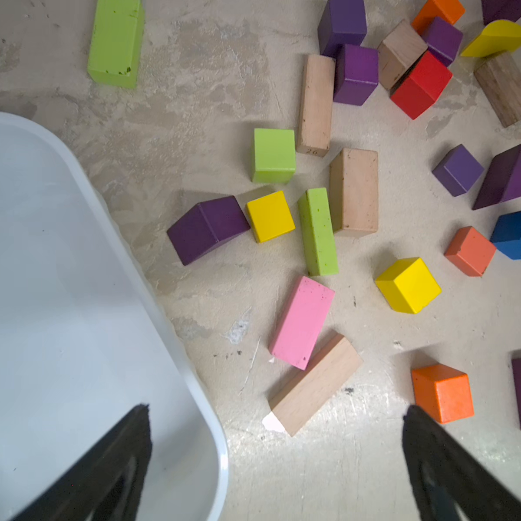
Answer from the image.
Q1. Would the storage bin at (x=11, y=271) remain out of reach after the fingertips travel 0.09 metres straight toward it? Return a boolean.
A1. True

Q2. which way from the purple bricks is the gripper in the image, left or right?
A2. Right

